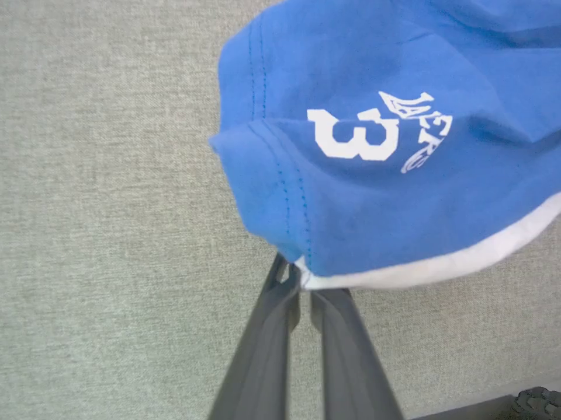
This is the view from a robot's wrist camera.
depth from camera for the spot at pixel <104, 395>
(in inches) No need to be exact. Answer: Its depth is about 5 in.
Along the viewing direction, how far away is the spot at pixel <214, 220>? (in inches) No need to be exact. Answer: Around 5 in.
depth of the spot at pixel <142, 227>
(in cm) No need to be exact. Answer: It's roughly 13 cm from the lens.
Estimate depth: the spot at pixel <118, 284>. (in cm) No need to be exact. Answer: About 13 cm.
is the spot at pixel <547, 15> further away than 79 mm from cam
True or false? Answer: true
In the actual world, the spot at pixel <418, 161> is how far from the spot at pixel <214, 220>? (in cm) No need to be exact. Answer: Close to 9 cm.
